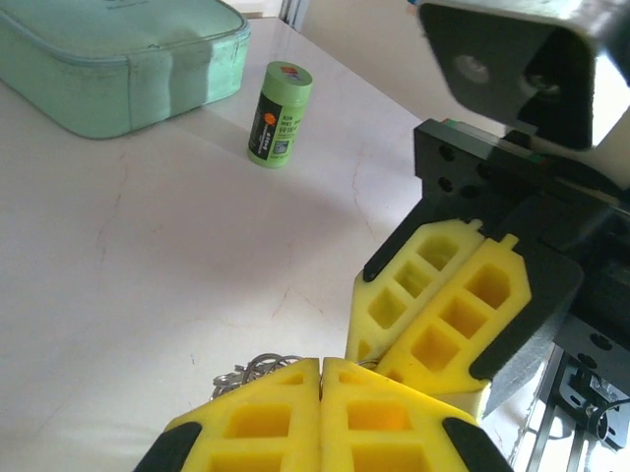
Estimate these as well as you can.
Prompt: Distance from point column 287, row 191 to point column 143, row 340?
1. 98.2 centimeters
2. 205.8 centimeters
3. 46.8 centimeters
4. 22.3 centimeters
Response: 4

Prompt: Distance from point column 19, row 223 to point column 143, row 336?
1. 14.2 centimeters
2. 27.3 centimeters
3. 52.4 centimeters
Response: 1

Prompt: Distance from point column 101, row 455 to point column 539, row 154?
1. 16.6 centimeters
2. 6.0 centimeters
3. 27.5 centimeters
4. 10.0 centimeters
Response: 3

Prompt: Which is farther out, point column 406, row 148 or point column 143, row 340?
1. point column 143, row 340
2. point column 406, row 148
Response: 2

Prompt: Which is further into the scene, point column 19, row 223 or point column 101, row 455?
1. point column 19, row 223
2. point column 101, row 455
Response: 1

Prompt: Judging by depth only, is point column 287, row 191 nearer to the viewer than point column 539, row 154?
1. No
2. Yes
Response: 1

